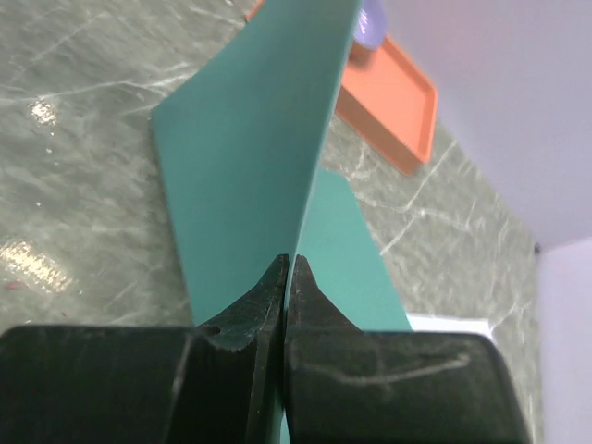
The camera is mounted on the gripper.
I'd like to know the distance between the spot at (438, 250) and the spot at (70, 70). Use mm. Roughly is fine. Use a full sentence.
In the real scene, the spot at (438, 250) and the spot at (70, 70) are separated by 519 millimeters, point to point.
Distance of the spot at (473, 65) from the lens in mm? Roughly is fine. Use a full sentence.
Relative to the camera, the spot at (473, 65) sits at a depth of 665 millimeters.
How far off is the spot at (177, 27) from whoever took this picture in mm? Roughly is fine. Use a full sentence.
In this image, the depth of the spot at (177, 27) is roughly 395 millimeters.
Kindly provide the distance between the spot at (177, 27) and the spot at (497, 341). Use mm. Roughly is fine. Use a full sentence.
The spot at (177, 27) and the spot at (497, 341) sit about 638 millimeters from each other.
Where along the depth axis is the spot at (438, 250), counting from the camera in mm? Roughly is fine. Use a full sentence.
The distance between the lens and the spot at (438, 250) is 571 millimeters.
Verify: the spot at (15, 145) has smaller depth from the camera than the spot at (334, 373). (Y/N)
N
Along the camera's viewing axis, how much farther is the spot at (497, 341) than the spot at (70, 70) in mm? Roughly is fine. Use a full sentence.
Measured from the camera, the spot at (497, 341) sits behind the spot at (70, 70) by 278 millimeters.
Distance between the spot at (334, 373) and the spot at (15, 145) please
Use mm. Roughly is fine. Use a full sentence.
The distance separating the spot at (334, 373) and the spot at (15, 145) is roughly 320 millimeters.
